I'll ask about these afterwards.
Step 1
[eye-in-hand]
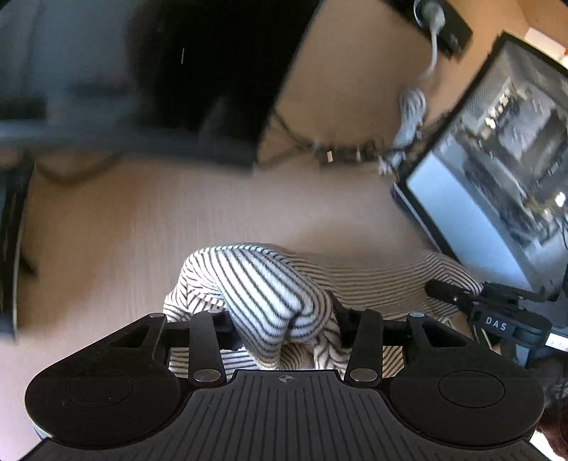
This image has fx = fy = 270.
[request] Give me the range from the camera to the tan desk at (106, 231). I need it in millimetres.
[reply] Around 187 millimeters.
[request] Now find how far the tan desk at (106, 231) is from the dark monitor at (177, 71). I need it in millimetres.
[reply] Around 146 millimeters.
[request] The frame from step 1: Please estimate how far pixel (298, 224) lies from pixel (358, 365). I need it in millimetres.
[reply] Around 243 millimeters.
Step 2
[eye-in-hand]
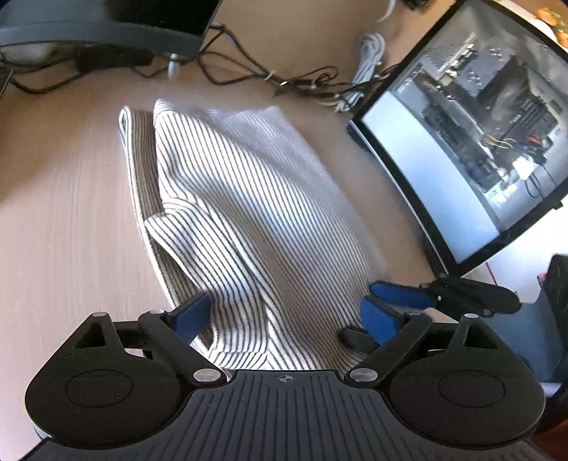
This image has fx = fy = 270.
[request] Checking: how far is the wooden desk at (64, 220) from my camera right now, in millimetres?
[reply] Around 129 millimeters.
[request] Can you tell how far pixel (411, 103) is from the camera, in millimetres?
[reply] Around 378 millimeters.
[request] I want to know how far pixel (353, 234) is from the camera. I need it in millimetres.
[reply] Around 220 millimeters.
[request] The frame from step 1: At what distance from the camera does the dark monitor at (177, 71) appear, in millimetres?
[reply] Around 113 millimeters.
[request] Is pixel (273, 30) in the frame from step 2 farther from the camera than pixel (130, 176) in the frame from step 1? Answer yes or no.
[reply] Yes.
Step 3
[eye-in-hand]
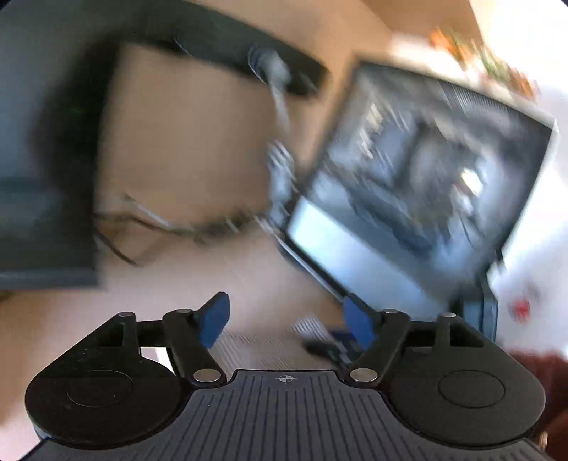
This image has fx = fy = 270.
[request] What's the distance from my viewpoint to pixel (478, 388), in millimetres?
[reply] Around 44 millimeters.
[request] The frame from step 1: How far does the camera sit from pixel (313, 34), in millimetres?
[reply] Around 279 millimeters.
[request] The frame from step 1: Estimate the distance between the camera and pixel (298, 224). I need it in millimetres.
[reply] Around 302 millimeters.
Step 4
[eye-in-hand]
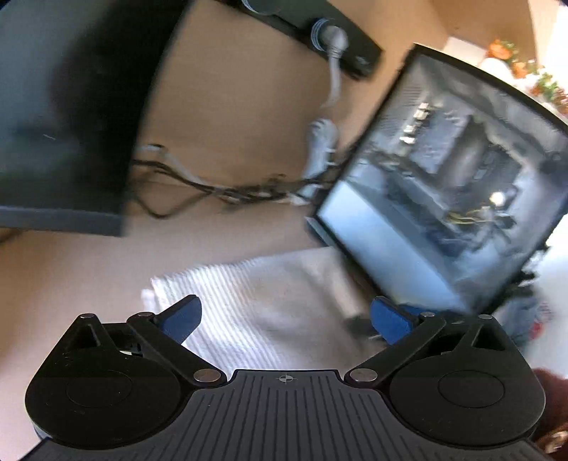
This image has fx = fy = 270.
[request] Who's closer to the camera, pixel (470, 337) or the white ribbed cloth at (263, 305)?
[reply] Pixel (470, 337).
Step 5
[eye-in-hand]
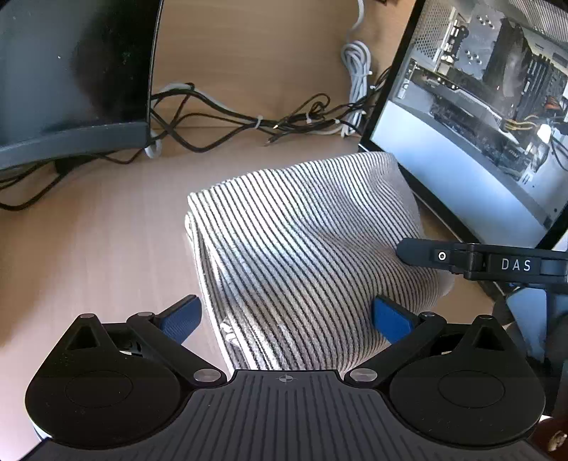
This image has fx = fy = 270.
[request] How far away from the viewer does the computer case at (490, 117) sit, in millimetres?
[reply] Around 239 millimeters.
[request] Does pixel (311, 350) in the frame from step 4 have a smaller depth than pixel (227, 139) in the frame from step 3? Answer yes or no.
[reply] Yes.
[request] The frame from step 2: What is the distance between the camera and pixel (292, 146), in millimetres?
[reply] Around 243 millimeters.
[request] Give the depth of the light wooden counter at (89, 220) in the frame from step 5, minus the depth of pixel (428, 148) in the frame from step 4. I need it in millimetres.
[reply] -148 millimeters.
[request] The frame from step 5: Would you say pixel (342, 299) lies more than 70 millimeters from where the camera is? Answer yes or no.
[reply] Yes.
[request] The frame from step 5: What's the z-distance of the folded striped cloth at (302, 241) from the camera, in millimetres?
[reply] Around 154 millimeters.
